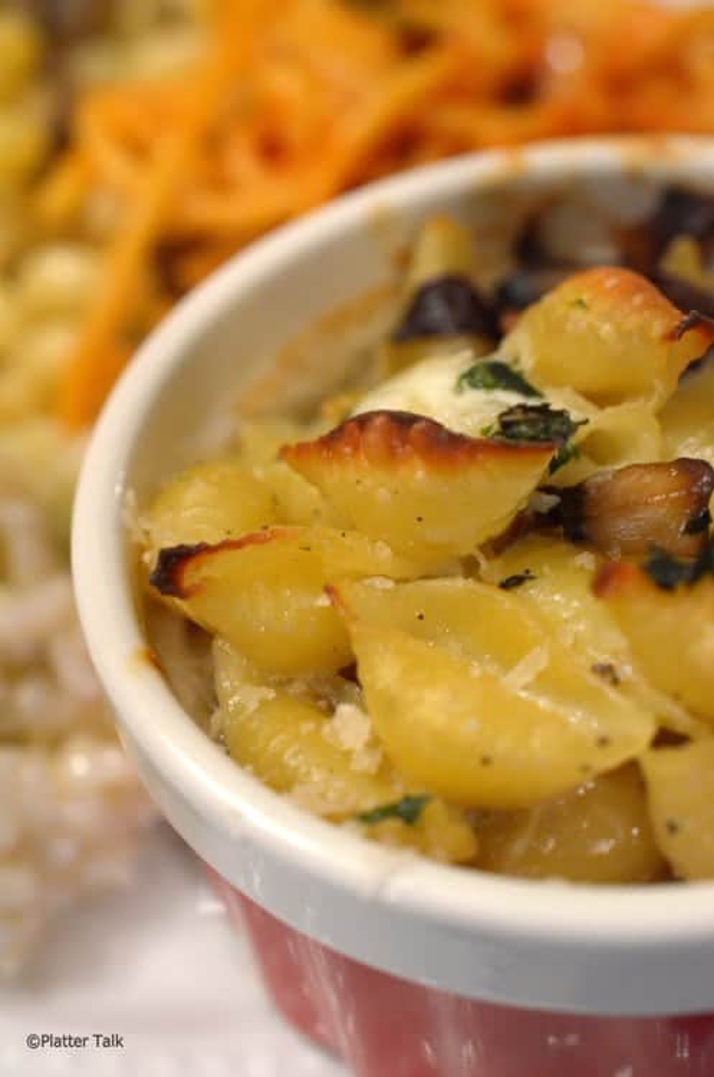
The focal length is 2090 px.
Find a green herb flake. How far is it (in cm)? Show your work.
Position in the image: (535, 424)
Opposite edges: (483, 431), (583, 425)
Apparent span = √((583 - 483)² + (431 - 425)²) = 100 px
Physical span ≈ 1.0 cm
Distance = focal length · physical span / apparent span = 2090 · 1.0 / 100 = 20.9 cm
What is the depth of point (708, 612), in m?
0.186
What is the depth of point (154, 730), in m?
0.201
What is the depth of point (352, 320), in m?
0.268
